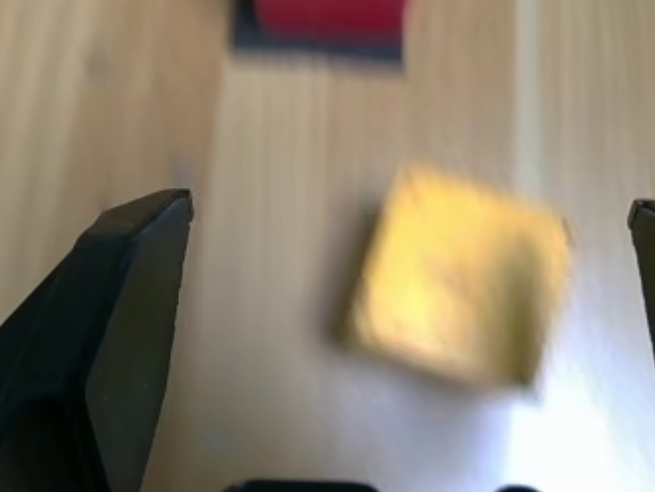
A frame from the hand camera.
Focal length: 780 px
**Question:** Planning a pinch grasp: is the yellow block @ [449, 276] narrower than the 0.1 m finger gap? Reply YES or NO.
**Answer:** YES.

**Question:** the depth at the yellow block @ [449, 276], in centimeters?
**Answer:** About 16.1 cm from the camera.

